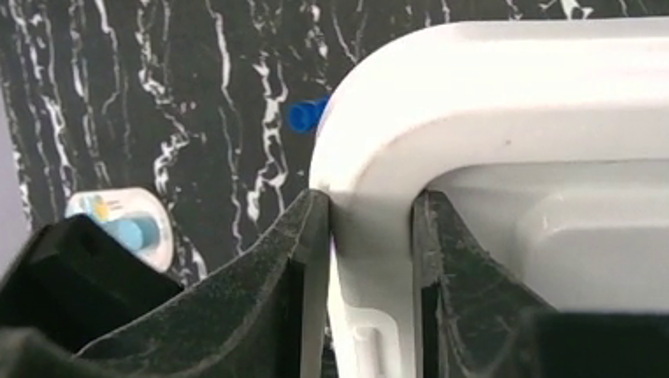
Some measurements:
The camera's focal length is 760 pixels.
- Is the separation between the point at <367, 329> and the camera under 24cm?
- Yes
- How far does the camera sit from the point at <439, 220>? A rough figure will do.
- I'd estimate 12cm.
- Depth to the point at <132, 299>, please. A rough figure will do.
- I'd say 23cm.
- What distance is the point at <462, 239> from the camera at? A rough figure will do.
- 11cm or so.
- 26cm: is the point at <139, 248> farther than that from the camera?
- Yes
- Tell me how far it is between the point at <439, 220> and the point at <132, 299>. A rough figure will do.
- Looks like 13cm.
